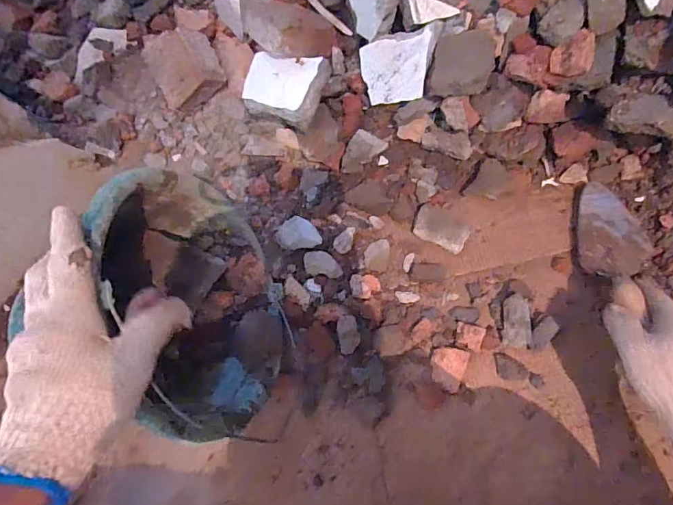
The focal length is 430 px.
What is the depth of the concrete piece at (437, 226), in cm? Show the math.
Edges: (416, 215), (467, 241)
Actual size ≈ 7.9 cm
Size in the image = sqrt((467 - 416)^2 + (241 - 215)^2) = 57 px
Distance from the camera = focal length * actual size / size in the image = 430 * 7.9 / 57 = 59.6 cm
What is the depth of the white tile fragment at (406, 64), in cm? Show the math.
Edges: (438, 22), (371, 105)
Actual size ≈ 13.5 cm
Size in the image = sqrt((438 - 371)^2 + (105 - 22)^2) = 107 px
Distance from the camera = focal length * actual size / size in the image = 430 * 13.5 / 107 = 54.3 cm
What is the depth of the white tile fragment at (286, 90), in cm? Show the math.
Edges: (247, 73), (321, 96)
Actual size ≈ 10.0 cm
Size in the image = sqrt((321 - 247)^2 + (96 - 73)^2) = 77 px
Distance from the camera = focal length * actual size / size in the image = 430 * 10.0 / 77 = 55.8 cm
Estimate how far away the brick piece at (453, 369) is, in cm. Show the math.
Edges: (450, 347), (450, 393)
Actual size ≈ 5.7 cm
Size in the image = 393 - 347 = 46 px
Distance from the camera = focal length * actual size / size in the image = 430 * 5.7 / 46 = 53.3 cm
